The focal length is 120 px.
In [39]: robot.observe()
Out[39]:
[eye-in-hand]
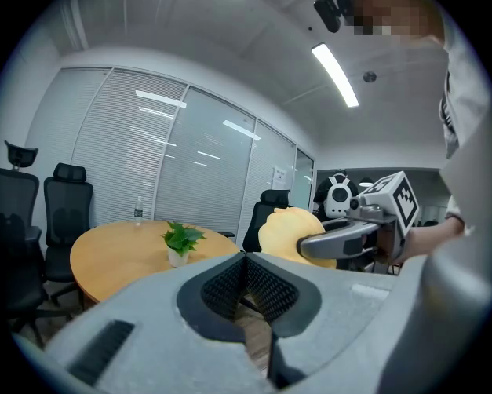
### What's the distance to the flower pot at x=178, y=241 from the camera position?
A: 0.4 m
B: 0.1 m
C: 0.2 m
A

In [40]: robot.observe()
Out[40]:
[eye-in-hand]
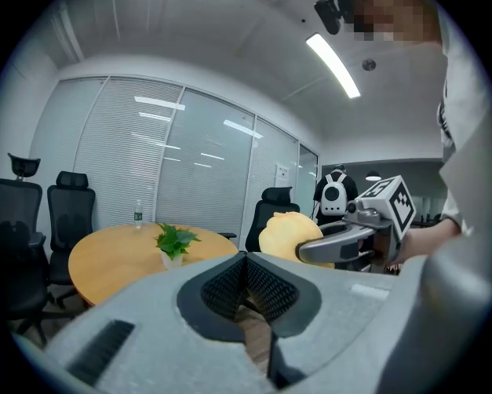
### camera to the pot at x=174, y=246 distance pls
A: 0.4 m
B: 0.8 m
A

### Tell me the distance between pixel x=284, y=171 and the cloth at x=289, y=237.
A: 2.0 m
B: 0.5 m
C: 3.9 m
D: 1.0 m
A

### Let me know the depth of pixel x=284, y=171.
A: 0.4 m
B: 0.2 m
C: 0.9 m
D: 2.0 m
D

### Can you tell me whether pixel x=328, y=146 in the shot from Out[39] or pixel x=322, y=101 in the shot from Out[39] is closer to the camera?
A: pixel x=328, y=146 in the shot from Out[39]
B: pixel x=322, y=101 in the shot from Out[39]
B

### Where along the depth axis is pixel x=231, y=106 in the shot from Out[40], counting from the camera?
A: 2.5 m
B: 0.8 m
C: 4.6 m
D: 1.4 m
D

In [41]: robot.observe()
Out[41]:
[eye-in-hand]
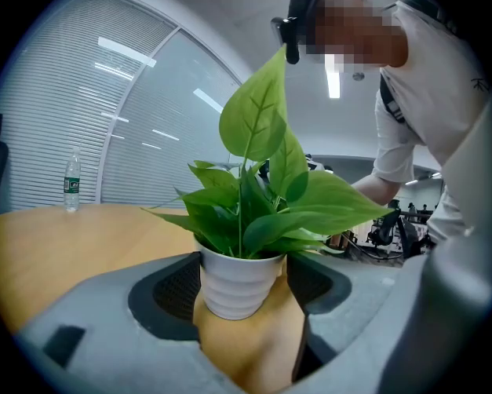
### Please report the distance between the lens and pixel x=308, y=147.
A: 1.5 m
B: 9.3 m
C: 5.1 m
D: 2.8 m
D

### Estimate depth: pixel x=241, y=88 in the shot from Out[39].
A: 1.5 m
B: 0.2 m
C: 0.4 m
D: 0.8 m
A

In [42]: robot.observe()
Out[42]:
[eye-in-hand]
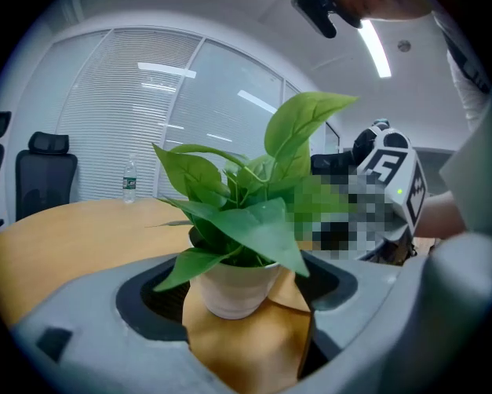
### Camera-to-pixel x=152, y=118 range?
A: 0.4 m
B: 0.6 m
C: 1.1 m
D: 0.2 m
B

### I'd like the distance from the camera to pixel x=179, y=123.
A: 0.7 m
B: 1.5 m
A

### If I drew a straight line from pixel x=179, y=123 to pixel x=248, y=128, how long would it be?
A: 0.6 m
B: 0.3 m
A

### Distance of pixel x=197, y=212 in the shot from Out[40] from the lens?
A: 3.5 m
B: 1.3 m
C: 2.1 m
B

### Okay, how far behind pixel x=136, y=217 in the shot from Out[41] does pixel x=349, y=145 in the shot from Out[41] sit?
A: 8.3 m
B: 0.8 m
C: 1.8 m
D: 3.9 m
C

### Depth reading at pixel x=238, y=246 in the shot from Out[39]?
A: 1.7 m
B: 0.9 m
A

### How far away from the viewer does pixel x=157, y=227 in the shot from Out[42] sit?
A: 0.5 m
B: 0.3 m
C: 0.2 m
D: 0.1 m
B

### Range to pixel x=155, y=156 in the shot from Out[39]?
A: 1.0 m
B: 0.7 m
A

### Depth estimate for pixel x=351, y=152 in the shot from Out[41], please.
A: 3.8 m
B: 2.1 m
B

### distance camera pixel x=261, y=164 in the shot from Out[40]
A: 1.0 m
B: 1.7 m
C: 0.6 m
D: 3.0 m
B

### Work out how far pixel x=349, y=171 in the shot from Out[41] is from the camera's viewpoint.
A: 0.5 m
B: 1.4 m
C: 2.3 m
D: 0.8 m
C

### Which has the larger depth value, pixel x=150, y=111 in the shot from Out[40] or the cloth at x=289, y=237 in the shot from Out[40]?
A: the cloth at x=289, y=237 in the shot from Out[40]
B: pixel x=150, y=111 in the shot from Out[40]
B

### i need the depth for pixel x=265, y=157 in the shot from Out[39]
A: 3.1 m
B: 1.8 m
B

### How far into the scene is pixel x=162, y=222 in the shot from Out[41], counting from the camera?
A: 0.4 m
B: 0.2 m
A

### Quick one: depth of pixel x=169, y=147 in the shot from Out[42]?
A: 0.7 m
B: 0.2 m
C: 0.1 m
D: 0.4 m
A

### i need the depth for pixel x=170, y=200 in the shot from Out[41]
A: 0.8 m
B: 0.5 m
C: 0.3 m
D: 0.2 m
A

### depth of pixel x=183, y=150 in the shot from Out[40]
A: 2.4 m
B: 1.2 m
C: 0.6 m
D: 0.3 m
B

